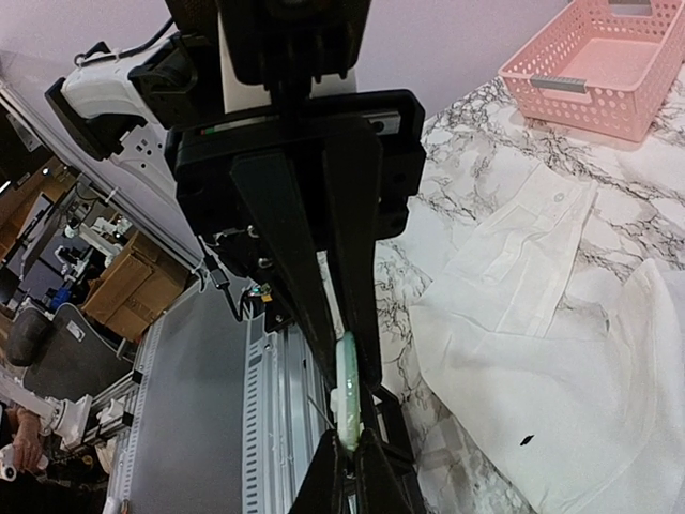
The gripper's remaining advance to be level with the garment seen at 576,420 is 6.4 cm.
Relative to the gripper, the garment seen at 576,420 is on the right.
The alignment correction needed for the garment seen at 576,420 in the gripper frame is 15.3 cm right and 9.2 cm down.
